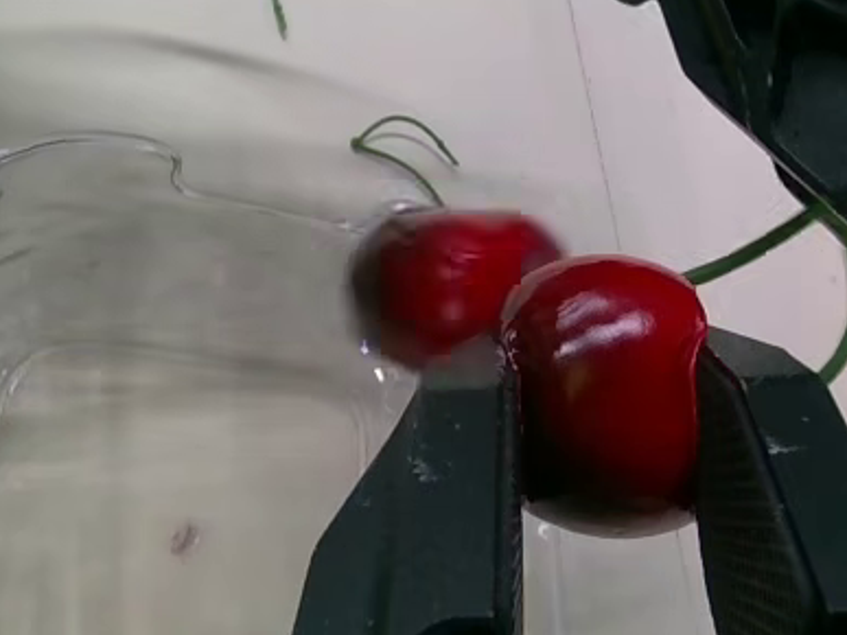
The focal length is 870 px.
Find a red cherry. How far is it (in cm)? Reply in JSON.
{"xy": [600, 333], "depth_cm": 8.8}
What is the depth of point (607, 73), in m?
0.421
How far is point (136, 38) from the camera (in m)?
0.289
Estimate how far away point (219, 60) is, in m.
0.304
